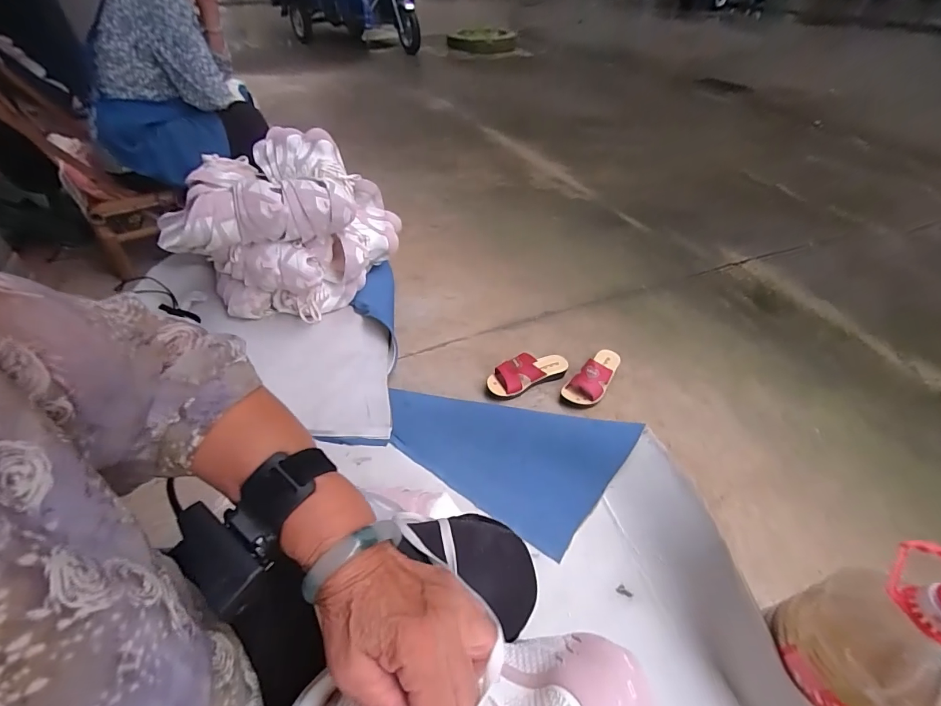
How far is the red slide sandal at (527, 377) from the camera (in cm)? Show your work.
Opposite edges: (488, 390), (565, 358)
True span ≈ 21.3 cm
Span in the image = sqrt((565 - 488)^2 + (390 - 358)^2) = 83 px
Focal length ≈ 420 px
Distance from the camera = focal length * true span / span in the image = 420 * 21.3 / 83 = 107.8 cm
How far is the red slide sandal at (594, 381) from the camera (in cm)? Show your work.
Opposite edges: (618, 354), (571, 405)
True span ≈ 17.7 cm
Span in the image = sqrt((618 - 571)^2 + (405 - 354)^2) = 69 px
Distance from the camera = focal length * true span / span in the image = 420 * 17.7 / 69 = 107.7 cm
